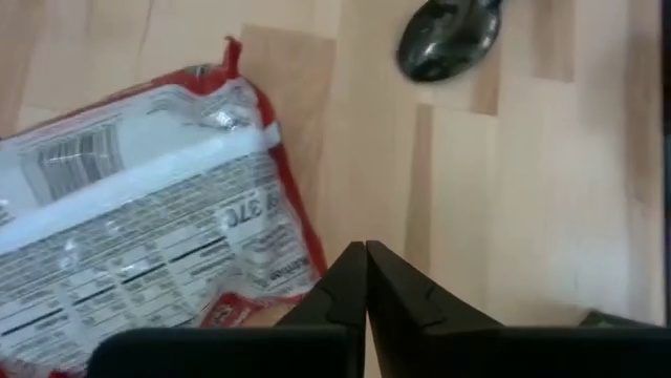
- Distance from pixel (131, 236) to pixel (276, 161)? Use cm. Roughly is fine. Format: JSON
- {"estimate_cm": 5}
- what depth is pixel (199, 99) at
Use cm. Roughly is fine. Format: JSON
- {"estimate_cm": 13}
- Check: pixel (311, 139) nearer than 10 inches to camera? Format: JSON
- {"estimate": true}
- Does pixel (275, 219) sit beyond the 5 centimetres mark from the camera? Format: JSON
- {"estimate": true}
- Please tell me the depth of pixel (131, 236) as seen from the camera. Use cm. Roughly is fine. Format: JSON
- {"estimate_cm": 10}
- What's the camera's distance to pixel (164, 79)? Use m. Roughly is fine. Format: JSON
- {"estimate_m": 0.13}
